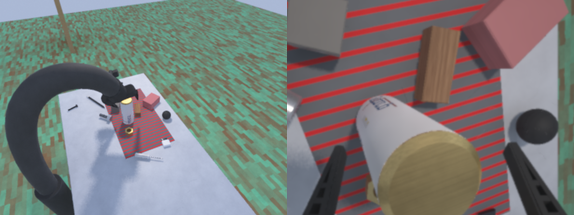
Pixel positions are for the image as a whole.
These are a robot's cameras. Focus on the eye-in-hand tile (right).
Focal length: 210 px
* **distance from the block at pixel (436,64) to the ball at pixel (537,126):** 5.4 inches
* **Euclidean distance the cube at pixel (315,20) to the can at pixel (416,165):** 5.0 inches
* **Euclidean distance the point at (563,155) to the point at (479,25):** 57.6 inches
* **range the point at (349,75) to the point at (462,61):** 4.7 inches
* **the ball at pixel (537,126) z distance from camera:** 10.0 inches
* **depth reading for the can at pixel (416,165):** 3.5 inches
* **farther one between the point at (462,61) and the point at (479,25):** the point at (462,61)
